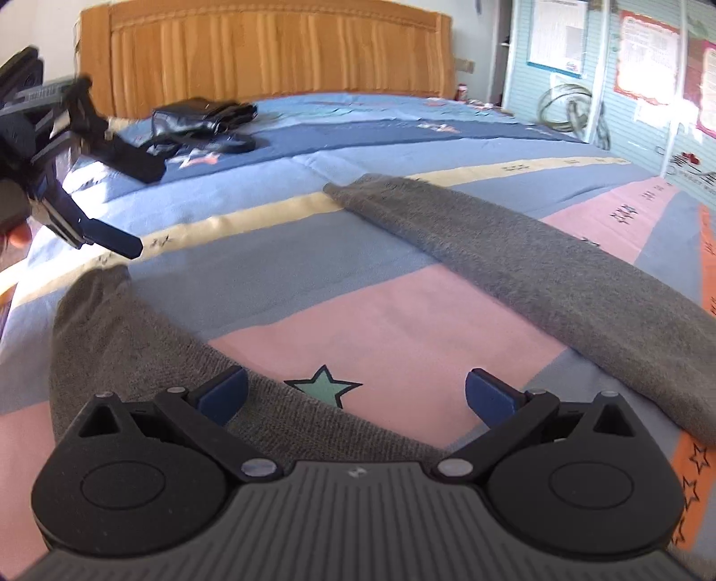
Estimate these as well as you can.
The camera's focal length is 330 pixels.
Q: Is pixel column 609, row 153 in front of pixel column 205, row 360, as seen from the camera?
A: no
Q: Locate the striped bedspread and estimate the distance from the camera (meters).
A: column 278, row 250, 0.30 metres
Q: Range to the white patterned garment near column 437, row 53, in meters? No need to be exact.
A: I can't see the white patterned garment here.
